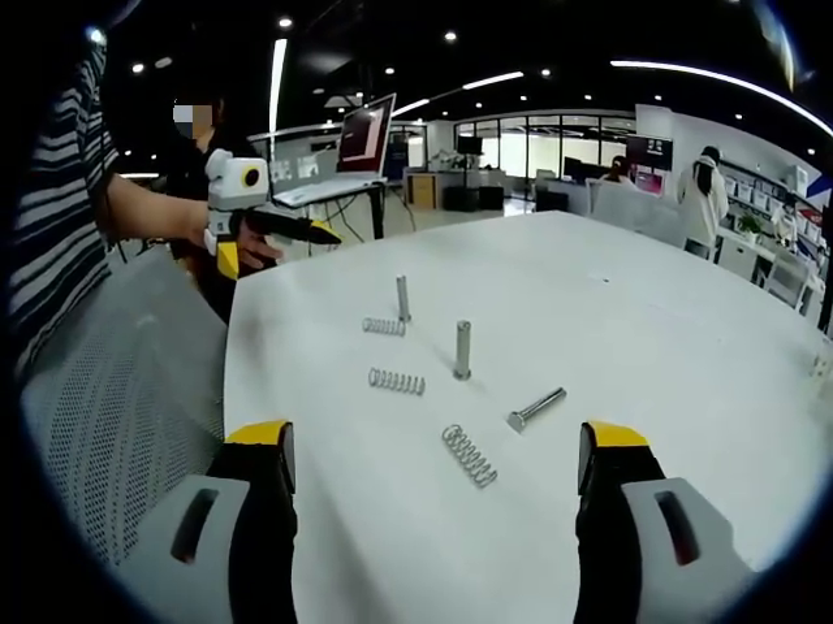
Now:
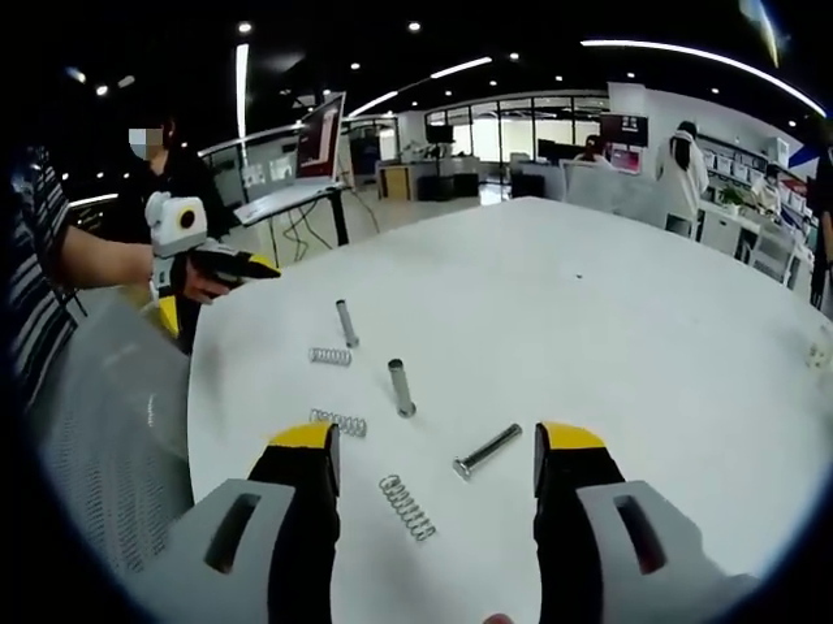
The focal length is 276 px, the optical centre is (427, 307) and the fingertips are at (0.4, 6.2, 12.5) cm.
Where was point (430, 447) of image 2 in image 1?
[485, 404]
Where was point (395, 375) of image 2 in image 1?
[461, 334]
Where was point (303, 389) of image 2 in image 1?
[359, 352]
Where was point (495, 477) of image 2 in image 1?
[545, 431]
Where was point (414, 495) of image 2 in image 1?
[475, 444]
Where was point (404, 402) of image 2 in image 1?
[462, 364]
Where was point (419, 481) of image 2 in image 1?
[478, 432]
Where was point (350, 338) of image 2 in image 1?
[404, 313]
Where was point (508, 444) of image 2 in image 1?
[554, 403]
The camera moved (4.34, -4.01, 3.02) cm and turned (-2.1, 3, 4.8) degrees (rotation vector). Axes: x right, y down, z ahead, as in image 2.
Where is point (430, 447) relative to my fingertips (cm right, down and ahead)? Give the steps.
Match in image 1: (485, 404)
Lens distortion: too large to triangulate
Estimated depth ≈ 19.9 cm
Right of the camera ≈ 0.2 cm
Down from the camera ≈ 11.2 cm
Offset = (right, down, depth) - fingertips = (0.2, 11.2, 19.9) - (0.4, 6.2, 12.5) = (-0.2, 5.0, 7.4) cm
Is that point where the fingertips would close? no
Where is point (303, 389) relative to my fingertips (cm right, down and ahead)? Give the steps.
Match in image 1: (359, 352)
Lens distortion: too large to triangulate
Estimated depth ≈ 26.3 cm
Right of the camera ≈ -13.1 cm
Down from the camera ≈ 8.7 cm
Offset = (right, down, depth) - fingertips = (-13.1, 8.7, 26.3) - (0.4, 6.2, 12.5) = (-13.5, 2.5, 13.8) cm
Is that point where the fingertips would close? no
